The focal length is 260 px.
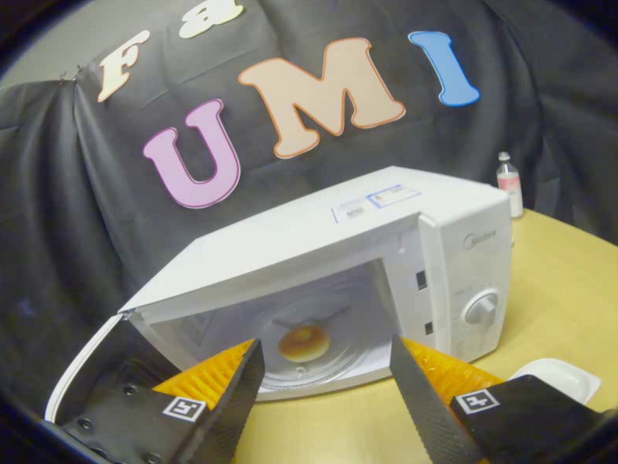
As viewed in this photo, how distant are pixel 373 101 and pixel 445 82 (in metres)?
0.236

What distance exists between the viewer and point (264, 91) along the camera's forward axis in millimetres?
525

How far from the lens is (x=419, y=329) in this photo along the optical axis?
9.35 inches

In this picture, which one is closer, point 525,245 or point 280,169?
point 525,245

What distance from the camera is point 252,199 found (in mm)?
639

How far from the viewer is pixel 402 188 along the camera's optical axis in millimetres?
269

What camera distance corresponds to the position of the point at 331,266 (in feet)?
0.680

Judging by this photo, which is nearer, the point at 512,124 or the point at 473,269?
the point at 473,269

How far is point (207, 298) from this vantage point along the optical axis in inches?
8.52

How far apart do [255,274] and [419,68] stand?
2.267 ft

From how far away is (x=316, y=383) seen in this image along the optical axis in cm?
26.7

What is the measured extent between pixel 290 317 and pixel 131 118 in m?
0.762

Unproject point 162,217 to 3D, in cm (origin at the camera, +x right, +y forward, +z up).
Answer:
(-43.5, 65.0, 5.0)

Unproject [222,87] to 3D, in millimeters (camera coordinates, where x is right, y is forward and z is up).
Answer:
(-231, 522, 427)

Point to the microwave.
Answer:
(369,264)

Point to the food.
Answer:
(303, 343)

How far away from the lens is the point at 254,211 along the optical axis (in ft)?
2.140

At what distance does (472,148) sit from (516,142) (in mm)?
200

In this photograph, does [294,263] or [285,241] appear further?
[285,241]
